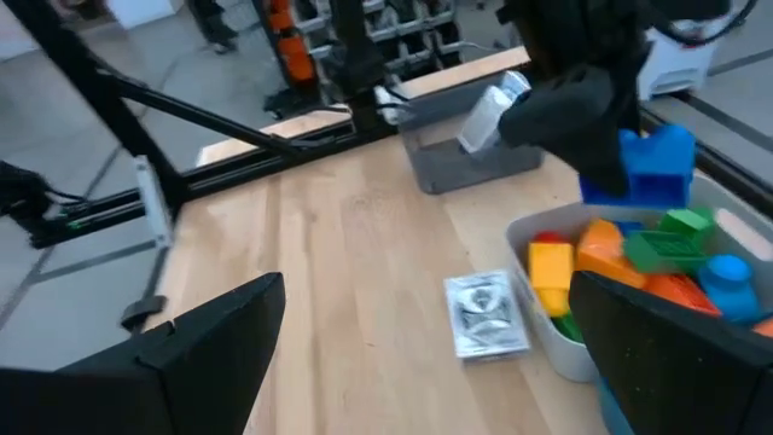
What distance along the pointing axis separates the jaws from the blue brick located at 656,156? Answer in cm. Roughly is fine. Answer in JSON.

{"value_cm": 15}

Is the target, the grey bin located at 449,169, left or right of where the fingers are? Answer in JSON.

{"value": "right"}

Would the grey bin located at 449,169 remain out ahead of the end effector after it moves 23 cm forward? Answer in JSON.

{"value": true}

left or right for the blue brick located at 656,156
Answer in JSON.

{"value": "right"}

